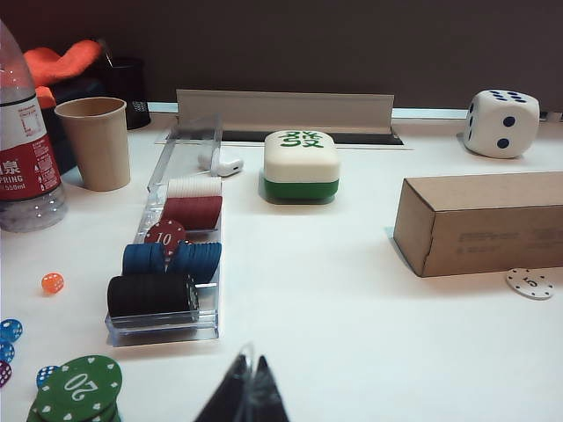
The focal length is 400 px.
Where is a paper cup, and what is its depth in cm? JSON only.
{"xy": [92, 120], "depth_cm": 42.9}
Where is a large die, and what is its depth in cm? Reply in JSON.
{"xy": [503, 118], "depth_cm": 56.6}
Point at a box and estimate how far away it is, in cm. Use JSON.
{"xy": [460, 224], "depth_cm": 33.3}
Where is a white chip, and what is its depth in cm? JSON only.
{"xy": [530, 283], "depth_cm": 34.8}
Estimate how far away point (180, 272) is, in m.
0.295
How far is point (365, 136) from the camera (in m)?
0.664
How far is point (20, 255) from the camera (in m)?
0.370
